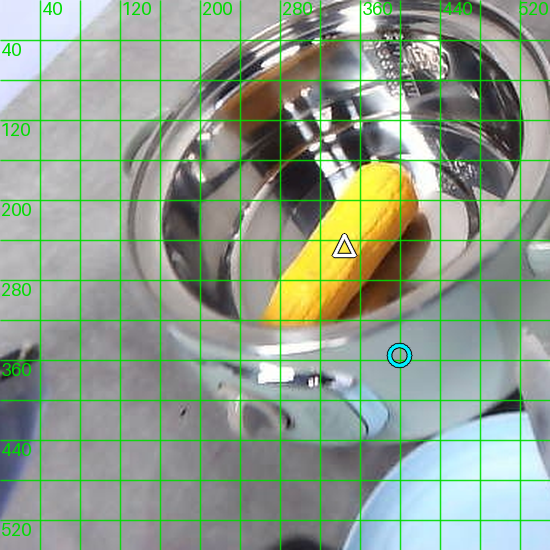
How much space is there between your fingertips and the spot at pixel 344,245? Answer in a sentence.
From the end effector fingertips to the spot at pixel 344,245 it is 25.0 centimeters.
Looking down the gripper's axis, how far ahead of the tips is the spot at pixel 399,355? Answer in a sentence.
For the fingertips to be even with the spot at pixel 399,355, the arm must advance 14.7 centimeters.
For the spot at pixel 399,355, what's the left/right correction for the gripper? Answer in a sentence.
Measured sideways from the fingers, the position of the spot at pixel 399,355 is 4.9 centimeters to the right.
